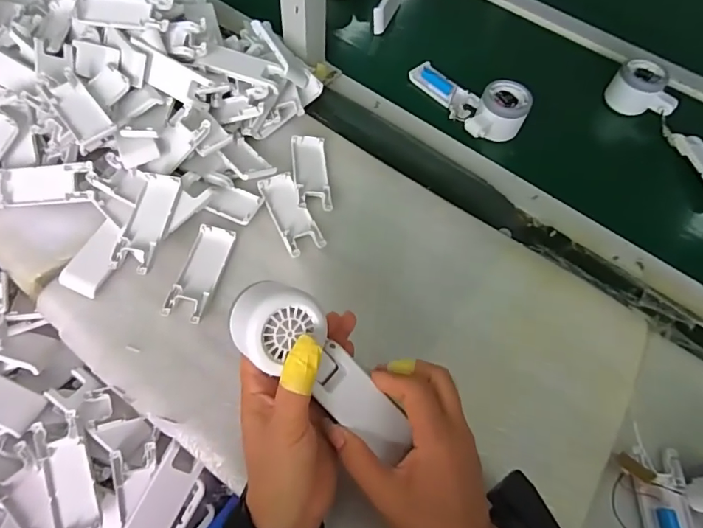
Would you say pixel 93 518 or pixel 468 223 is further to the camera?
pixel 468 223

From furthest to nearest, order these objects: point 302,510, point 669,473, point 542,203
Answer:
1. point 542,203
2. point 669,473
3. point 302,510

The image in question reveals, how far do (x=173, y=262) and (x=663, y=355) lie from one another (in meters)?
0.49

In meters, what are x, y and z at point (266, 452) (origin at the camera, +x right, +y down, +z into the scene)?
(-0.055, 0.121, 0.308)

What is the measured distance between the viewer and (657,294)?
51.1 centimetres

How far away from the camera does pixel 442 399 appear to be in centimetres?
33.1

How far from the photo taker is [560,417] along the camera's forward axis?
0.43 metres

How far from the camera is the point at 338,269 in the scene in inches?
19.32

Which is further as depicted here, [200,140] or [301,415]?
[200,140]

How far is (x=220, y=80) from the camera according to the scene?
0.53 meters

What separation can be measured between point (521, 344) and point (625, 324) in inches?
4.53

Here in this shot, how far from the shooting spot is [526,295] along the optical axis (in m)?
0.47

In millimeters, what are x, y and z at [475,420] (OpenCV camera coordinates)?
(110, 140, 434)

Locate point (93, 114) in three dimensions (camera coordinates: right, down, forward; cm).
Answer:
(-26.5, -15.3, 47.1)

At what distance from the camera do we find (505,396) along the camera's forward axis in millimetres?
435

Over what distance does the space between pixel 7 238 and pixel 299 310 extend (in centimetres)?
34.3

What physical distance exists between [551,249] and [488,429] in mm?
212

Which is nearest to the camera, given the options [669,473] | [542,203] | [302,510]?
[302,510]

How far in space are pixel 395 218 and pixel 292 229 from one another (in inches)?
4.34

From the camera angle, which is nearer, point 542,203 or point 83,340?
point 83,340

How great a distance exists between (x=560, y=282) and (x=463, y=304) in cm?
10.7

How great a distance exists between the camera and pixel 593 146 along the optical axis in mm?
684

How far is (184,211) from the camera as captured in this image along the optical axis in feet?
1.54
